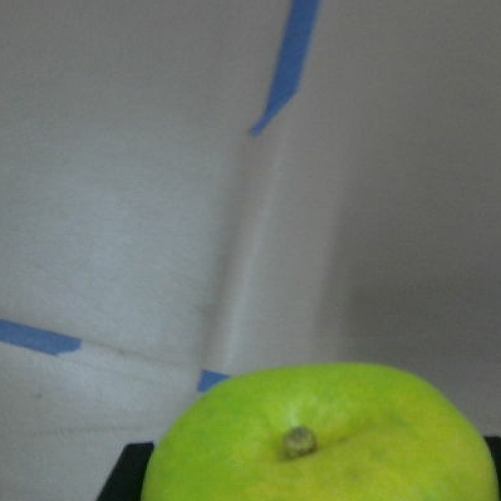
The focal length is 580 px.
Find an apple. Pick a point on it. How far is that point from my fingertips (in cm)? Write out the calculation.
Where the fingertips would meet: at (310, 458), depth ~ 16.0 cm
Apple: at (317, 456), depth ~ 12.7 cm
Ahead = object depth - fingertip depth = 12.7 - 16.0 = -3.3 cm
Right of the fingertips ~ -0.1 cm
Down from the fingertips ~ -1.2 cm
Total distance = sqrt(ahead**2 + right**2 + down**2) = sqrt((-3.3)**2 + (-0.1)**2 + (-1.2)**2) = 3.5 cm
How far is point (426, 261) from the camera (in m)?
0.215
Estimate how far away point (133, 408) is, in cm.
24.0
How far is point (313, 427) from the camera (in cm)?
14.0
